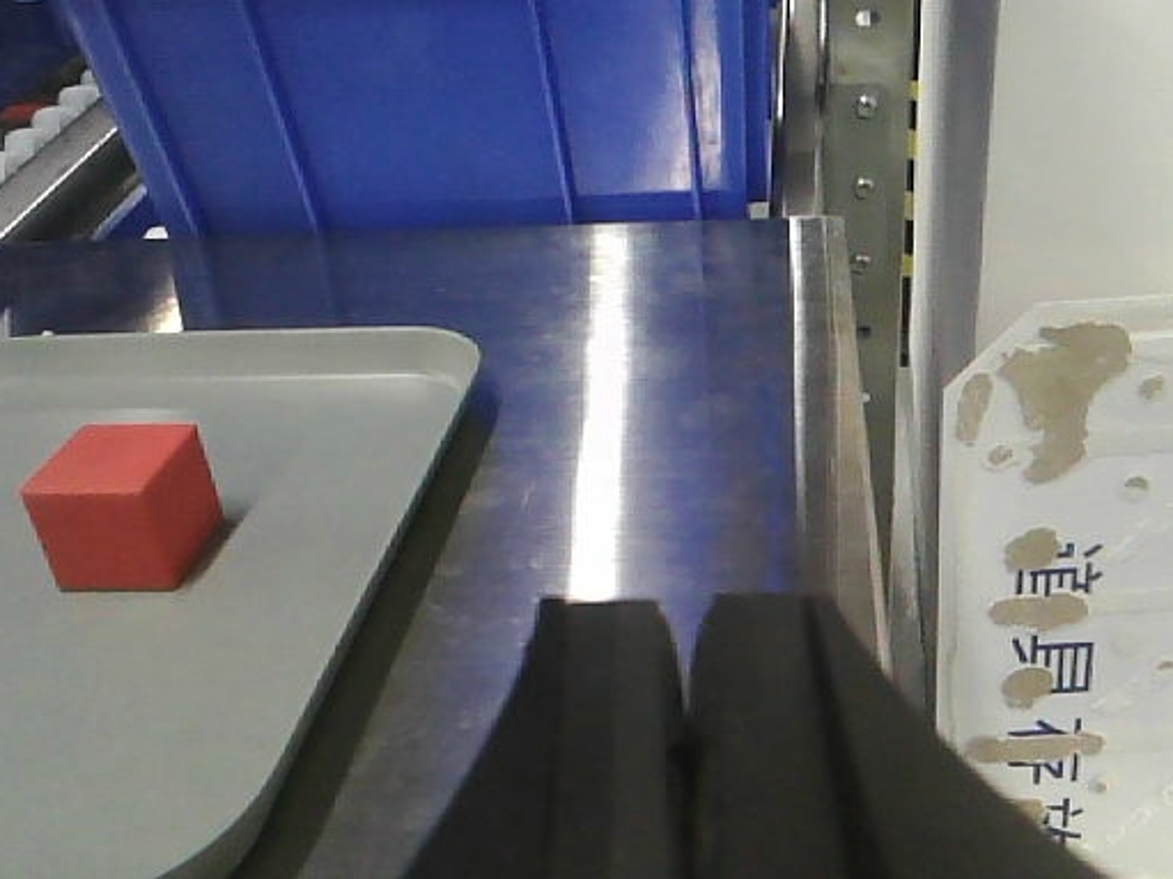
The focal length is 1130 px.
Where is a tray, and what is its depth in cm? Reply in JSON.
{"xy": [125, 726], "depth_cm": 27.9}
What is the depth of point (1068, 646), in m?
0.905
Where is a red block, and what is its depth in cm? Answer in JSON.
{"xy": [125, 501], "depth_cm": 30.9}
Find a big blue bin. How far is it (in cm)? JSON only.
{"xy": [329, 37], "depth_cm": 53.4}
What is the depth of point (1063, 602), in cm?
88.7
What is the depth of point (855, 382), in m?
0.397
